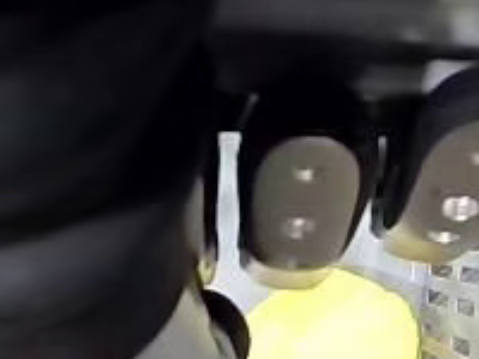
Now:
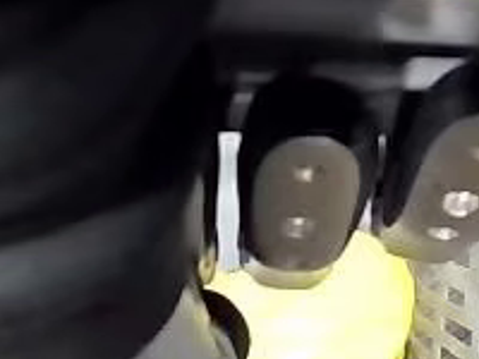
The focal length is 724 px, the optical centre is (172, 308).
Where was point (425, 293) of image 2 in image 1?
[429, 343]
